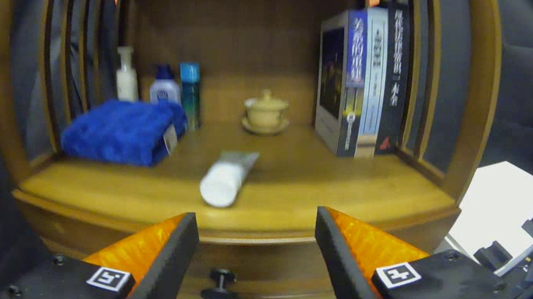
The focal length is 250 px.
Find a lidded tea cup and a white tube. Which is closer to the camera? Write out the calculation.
Lidded tea cup: at (266, 113), depth: about 49.4 cm
White tube: at (227, 179), depth: about 26.1 cm
Compare the depths: 26.1 < 49.4
Closer: white tube
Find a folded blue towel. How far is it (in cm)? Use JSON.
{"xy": [125, 131], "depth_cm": 34.3}
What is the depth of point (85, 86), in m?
0.396
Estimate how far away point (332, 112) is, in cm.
43.6
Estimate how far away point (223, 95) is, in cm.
58.5
